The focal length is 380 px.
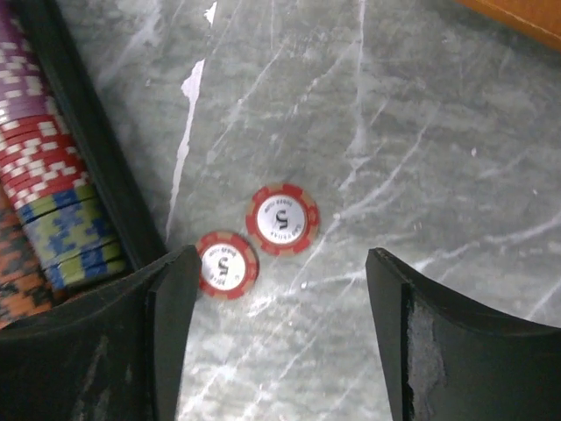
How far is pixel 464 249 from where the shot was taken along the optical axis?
189 mm

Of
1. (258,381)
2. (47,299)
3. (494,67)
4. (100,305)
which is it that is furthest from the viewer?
(258,381)

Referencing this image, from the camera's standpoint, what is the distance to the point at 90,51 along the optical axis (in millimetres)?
216

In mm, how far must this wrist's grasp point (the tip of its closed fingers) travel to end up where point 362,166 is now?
73

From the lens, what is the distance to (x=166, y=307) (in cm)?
11.4

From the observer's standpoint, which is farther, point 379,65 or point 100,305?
point 379,65

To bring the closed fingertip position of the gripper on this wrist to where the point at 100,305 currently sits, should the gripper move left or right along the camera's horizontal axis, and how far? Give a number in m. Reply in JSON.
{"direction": "left", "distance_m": 0.042}

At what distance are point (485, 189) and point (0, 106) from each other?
0.765 feet

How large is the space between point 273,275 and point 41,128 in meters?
0.137

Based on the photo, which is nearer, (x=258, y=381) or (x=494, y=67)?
(x=494, y=67)

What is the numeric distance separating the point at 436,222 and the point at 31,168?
0.197 metres

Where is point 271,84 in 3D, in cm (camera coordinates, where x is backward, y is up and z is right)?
(-19.7, 6.5, -0.5)

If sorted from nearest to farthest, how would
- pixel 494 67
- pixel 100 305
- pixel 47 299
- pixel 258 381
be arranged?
pixel 100 305
pixel 494 67
pixel 47 299
pixel 258 381

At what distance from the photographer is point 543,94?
0.170 metres

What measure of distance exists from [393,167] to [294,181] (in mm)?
52

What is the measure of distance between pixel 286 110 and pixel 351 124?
35 mm

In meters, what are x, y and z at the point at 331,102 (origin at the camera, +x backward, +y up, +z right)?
(-0.192, 0.055, 0.026)

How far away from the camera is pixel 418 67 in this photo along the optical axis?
0.181m

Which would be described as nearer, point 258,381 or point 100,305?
point 100,305

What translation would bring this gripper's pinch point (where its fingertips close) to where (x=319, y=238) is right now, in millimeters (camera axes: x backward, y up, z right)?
(-55, 3, 20)

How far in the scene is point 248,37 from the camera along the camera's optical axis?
19.6 centimetres

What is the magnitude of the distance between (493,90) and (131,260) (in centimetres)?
19.3

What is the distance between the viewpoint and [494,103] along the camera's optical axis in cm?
17.6

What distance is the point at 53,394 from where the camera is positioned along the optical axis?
64mm

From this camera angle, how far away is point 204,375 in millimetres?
232

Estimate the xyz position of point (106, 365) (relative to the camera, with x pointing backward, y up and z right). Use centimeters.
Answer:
(-8.0, -3.2, -3.6)

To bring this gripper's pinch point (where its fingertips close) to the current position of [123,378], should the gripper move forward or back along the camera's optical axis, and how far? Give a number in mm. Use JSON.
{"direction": "back", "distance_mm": 62}
